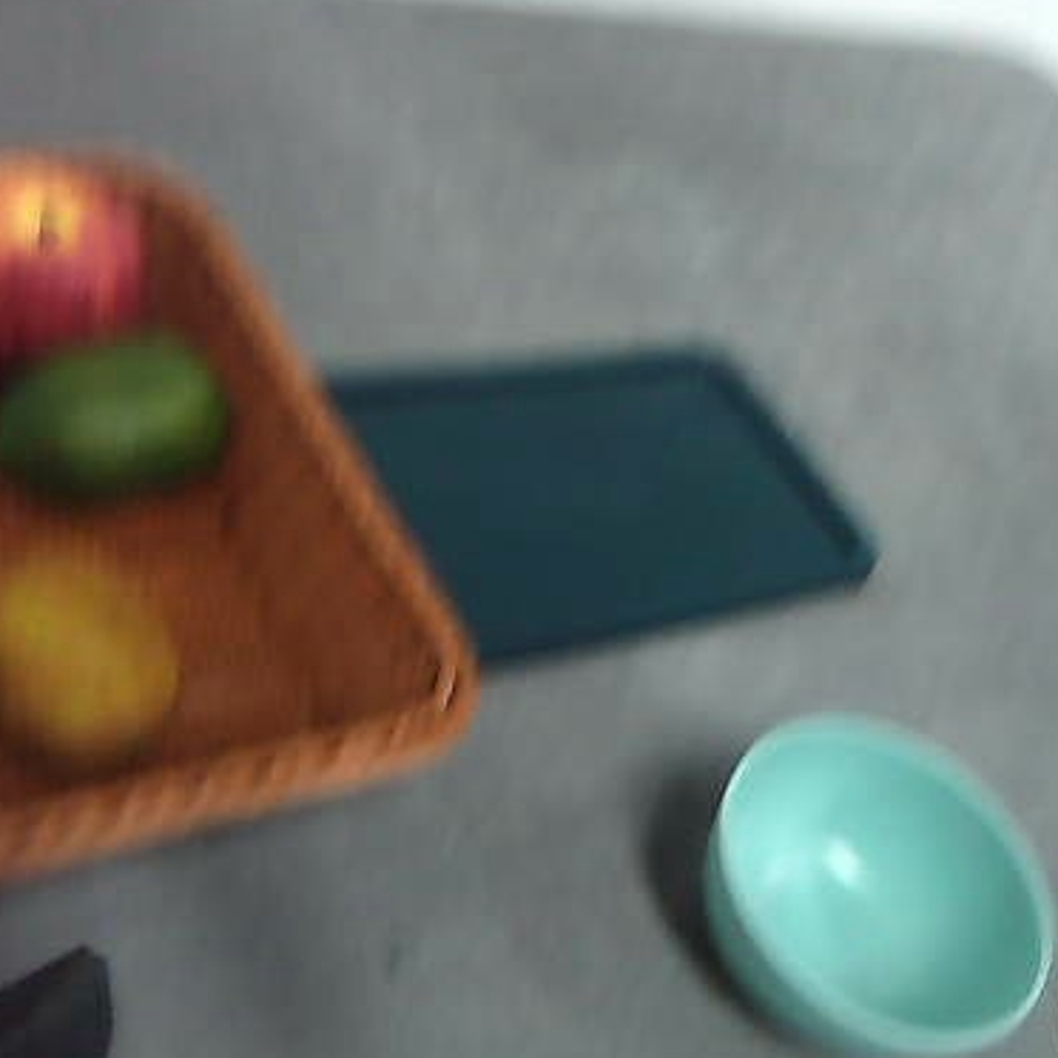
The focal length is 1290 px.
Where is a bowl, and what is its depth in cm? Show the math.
Position in the image: (877, 905)
Edges: (706, 887), (1048, 887)
Span in pixels = 1048 - 706 = 342 px
Real span ≈ 12.1 cm
Depth = focal length * real span / span in pixels = 1290 * 12.1 / 342 = 45.6 cm
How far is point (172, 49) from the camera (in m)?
0.677
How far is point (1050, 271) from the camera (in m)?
0.877
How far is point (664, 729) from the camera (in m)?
0.504
